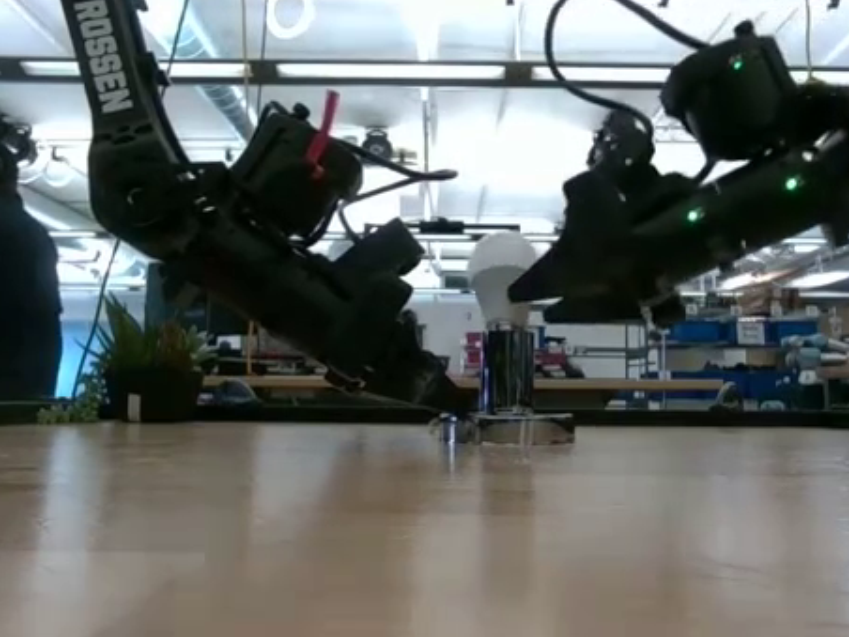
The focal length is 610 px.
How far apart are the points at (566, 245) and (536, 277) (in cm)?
3.1
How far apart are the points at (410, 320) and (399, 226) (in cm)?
6.8
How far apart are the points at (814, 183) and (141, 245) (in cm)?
41.8
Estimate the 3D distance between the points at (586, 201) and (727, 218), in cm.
9.7
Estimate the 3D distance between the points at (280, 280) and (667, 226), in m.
0.26
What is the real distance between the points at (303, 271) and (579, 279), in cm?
18.1
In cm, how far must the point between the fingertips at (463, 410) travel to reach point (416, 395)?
3.9
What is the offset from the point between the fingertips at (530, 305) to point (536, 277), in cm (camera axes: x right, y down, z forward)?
-0.3, -1.8, -4.7
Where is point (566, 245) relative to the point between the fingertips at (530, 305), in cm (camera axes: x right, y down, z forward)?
1.6, -3.9, -6.2
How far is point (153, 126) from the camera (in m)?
0.40
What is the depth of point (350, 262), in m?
0.41
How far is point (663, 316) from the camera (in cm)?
48.1
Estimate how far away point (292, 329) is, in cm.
39.6
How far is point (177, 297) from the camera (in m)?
0.40
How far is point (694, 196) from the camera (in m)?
0.41
